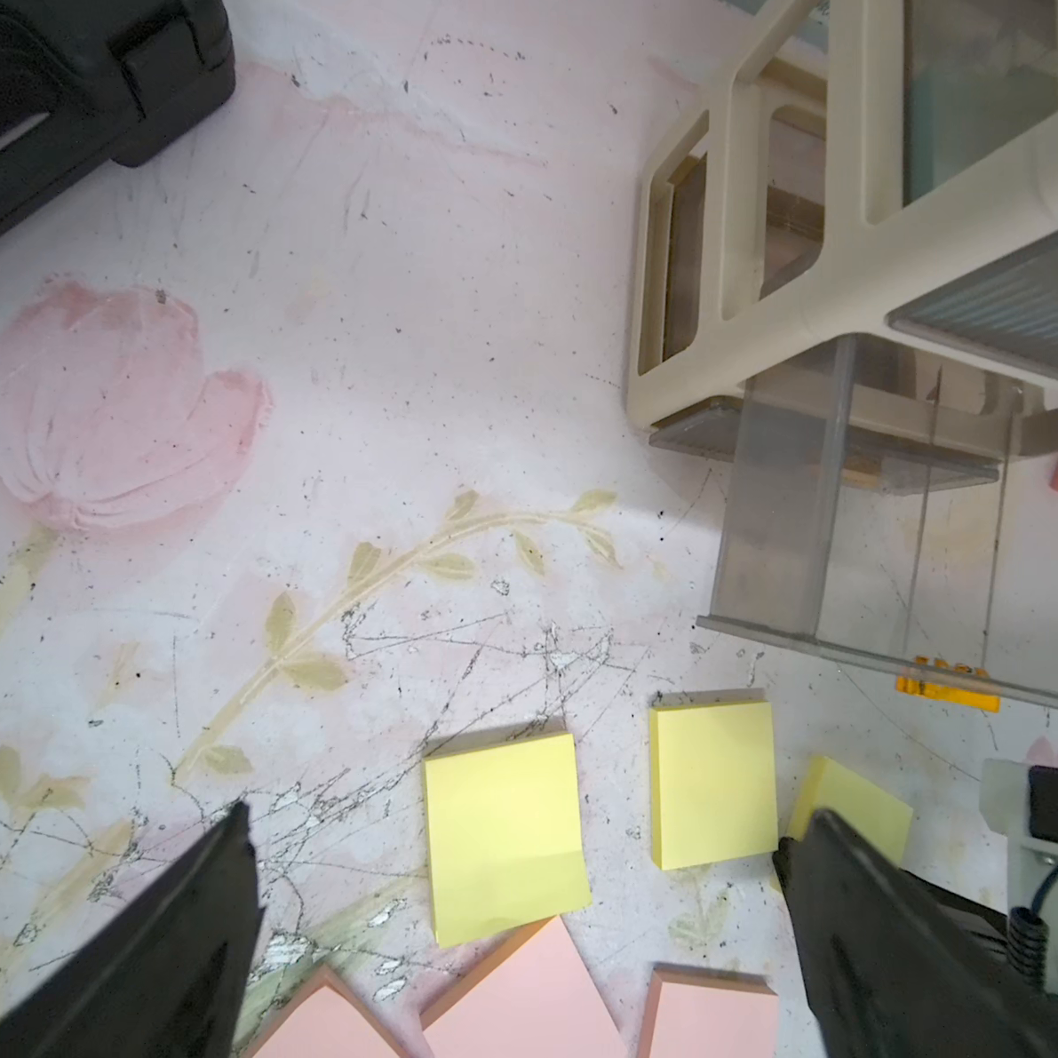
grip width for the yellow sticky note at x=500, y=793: 7.6 cm
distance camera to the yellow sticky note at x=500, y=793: 29.3 cm
